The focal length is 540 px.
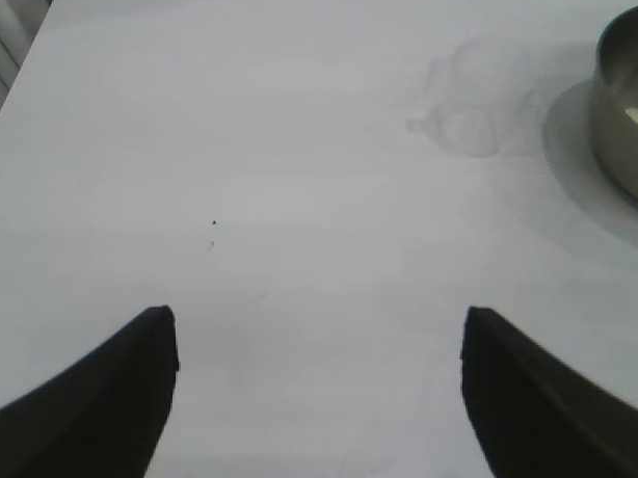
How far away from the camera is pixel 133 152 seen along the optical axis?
0.454 meters

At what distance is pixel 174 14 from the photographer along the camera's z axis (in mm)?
558

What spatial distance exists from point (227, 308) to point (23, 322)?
0.449 ft

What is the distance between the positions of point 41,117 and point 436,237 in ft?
1.173

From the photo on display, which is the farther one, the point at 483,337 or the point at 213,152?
the point at 213,152

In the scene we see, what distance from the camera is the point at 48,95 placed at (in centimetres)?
49.1

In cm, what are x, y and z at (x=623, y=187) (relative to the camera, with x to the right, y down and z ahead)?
(23.7, -4.0, 41.8)

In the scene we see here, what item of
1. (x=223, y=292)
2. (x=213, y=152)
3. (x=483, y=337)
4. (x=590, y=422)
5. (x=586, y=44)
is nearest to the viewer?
(x=590, y=422)

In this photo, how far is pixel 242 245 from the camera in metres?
0.405

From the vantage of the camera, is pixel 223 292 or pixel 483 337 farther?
pixel 223 292

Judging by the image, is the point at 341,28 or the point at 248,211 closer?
the point at 248,211

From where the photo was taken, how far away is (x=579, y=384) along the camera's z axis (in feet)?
0.293

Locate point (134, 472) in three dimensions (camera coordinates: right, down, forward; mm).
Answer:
(-34, 43, 102)

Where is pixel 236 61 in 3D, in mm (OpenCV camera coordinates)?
(-80, -173, 520)

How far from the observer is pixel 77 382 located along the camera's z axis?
0.087 m

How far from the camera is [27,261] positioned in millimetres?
396

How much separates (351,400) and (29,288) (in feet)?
0.782

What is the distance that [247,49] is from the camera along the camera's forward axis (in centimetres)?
53.0

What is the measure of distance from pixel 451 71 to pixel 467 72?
0.015 meters

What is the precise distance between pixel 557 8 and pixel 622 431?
609 millimetres

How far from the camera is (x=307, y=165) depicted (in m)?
0.449

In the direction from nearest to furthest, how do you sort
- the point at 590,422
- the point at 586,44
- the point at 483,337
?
the point at 590,422 < the point at 483,337 < the point at 586,44

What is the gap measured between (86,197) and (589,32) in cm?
51.3
